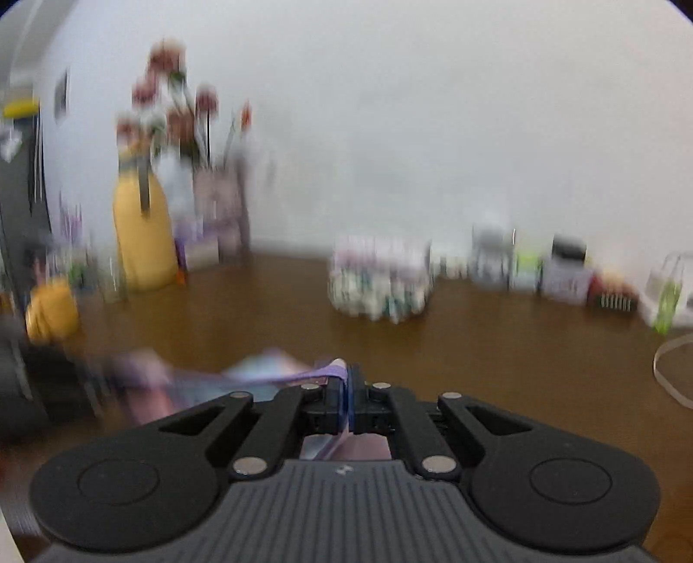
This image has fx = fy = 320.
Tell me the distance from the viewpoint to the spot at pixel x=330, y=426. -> 3.3 in.
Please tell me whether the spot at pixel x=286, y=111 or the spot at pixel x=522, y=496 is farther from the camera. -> The spot at pixel x=286, y=111.
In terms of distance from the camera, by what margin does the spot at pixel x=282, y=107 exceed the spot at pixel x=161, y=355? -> 11.7 in.
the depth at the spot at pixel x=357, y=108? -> 24.4 in.
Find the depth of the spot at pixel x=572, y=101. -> 16.3 in.
